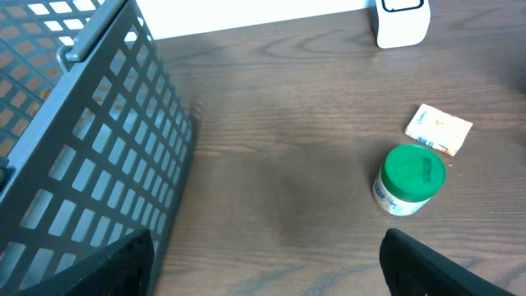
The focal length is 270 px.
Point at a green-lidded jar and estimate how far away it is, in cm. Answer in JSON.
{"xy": [409, 180], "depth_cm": 30.3}
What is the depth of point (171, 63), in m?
0.605
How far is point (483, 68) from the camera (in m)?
0.458
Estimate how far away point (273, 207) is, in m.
0.399
